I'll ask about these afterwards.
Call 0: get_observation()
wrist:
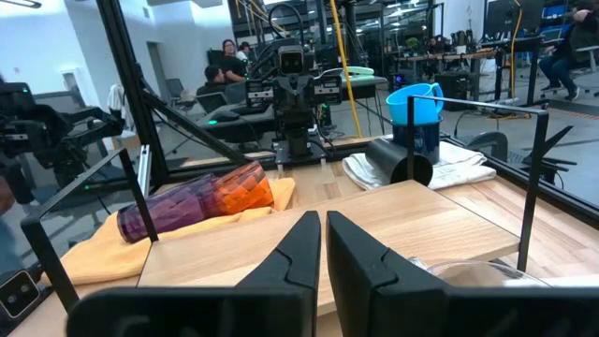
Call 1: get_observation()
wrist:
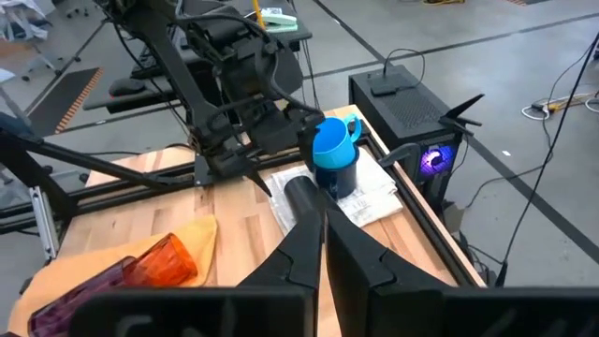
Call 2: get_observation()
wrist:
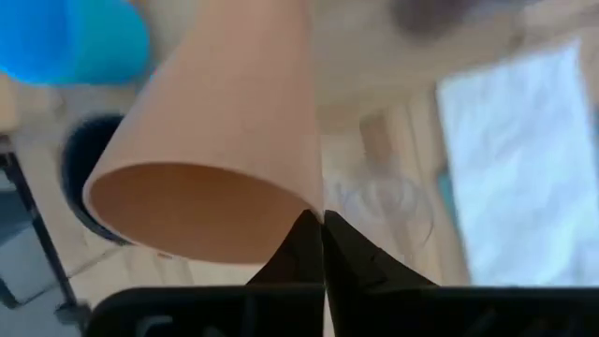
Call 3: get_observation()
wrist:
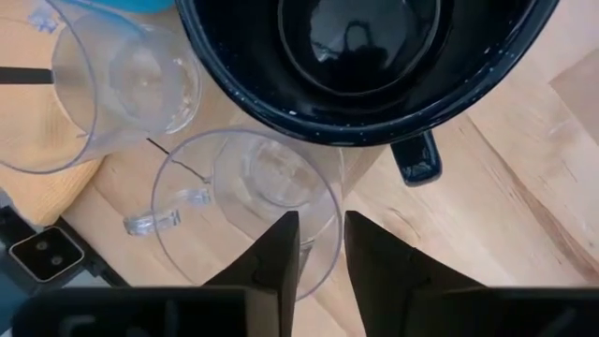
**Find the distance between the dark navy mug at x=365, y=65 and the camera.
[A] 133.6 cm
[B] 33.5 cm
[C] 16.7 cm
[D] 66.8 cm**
C

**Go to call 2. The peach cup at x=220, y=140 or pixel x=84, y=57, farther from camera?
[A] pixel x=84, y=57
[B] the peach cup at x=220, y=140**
A

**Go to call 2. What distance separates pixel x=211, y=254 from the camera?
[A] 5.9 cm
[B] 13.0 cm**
B

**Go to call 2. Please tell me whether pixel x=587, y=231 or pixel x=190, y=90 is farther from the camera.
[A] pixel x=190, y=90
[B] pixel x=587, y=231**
B

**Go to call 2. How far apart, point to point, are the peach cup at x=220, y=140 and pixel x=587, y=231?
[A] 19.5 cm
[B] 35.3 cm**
B

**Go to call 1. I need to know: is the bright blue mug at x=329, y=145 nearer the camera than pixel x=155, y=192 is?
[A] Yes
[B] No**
A

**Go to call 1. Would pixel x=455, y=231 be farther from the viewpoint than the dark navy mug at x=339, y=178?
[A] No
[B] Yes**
B

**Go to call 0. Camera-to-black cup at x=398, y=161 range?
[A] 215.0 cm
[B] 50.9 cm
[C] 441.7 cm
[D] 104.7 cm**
B

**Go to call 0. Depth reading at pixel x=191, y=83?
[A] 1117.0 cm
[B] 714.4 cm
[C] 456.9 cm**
C

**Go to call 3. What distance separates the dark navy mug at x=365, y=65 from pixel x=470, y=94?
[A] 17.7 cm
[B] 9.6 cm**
B

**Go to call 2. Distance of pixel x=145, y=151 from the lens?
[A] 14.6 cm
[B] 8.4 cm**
B

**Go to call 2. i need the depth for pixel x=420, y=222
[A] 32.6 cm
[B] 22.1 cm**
A

